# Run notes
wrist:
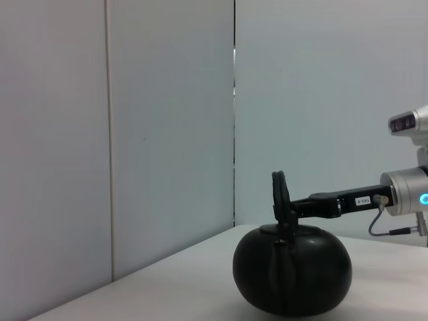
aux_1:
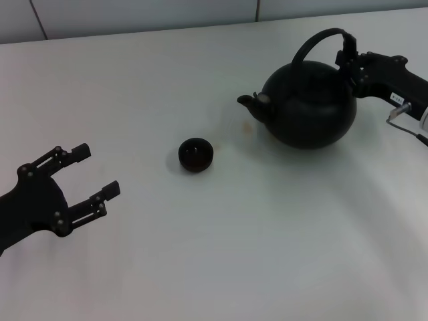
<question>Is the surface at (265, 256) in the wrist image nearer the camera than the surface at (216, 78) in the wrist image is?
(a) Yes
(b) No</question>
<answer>a</answer>
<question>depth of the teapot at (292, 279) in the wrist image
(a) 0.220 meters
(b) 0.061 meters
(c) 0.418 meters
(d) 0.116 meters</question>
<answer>c</answer>
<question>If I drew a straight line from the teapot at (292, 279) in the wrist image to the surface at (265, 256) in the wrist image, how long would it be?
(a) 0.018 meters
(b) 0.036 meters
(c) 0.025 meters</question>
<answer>b</answer>
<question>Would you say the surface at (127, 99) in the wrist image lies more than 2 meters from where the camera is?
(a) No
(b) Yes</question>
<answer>a</answer>
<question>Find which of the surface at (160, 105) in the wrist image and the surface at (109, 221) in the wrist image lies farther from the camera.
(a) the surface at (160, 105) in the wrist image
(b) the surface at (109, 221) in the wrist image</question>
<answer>a</answer>
